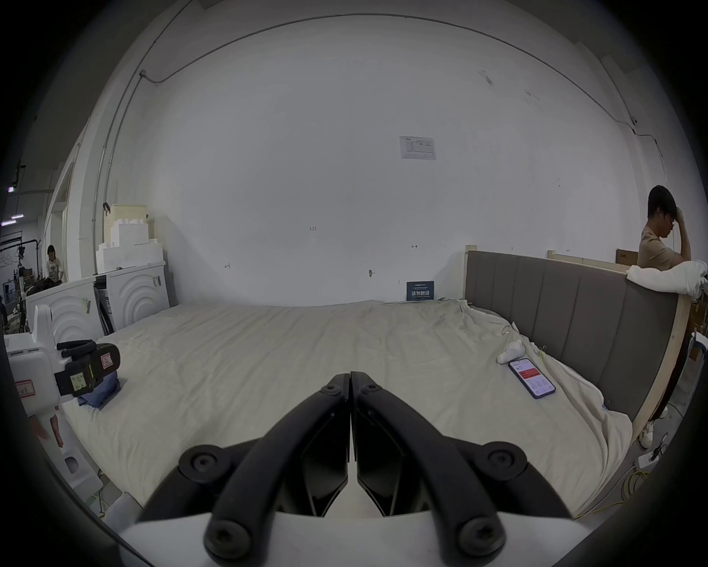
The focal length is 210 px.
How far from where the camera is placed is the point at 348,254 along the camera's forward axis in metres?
1.243

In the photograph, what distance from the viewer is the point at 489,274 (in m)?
0.866

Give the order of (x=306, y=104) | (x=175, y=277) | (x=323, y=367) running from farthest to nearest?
1. (x=175, y=277)
2. (x=306, y=104)
3. (x=323, y=367)

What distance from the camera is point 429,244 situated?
1.209 m

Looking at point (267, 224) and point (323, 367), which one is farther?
point (267, 224)

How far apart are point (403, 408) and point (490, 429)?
420mm

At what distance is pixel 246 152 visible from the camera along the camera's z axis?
113.5cm

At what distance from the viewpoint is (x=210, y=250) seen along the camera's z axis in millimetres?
1275

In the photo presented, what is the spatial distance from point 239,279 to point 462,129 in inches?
72.81

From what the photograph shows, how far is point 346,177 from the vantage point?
115.6 cm

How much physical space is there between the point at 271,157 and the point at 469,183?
129.5 centimetres

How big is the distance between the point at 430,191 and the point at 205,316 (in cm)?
152.4

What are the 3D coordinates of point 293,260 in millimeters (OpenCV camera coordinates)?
(-379, -149, 1263)

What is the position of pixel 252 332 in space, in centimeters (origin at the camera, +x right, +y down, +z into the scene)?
(-44.0, 20.8, 82.7)

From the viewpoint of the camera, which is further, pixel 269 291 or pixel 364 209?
pixel 269 291

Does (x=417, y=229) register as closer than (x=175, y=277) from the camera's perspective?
Yes

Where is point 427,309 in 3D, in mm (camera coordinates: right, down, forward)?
(373, 131, 1022)

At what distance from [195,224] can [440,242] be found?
1.732 m

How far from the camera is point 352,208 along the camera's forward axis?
119.1cm

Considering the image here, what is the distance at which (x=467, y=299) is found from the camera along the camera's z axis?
3.580 feet

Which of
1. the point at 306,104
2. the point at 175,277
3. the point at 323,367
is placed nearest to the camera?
the point at 323,367

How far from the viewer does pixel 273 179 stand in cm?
117.2

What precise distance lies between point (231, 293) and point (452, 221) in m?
1.552
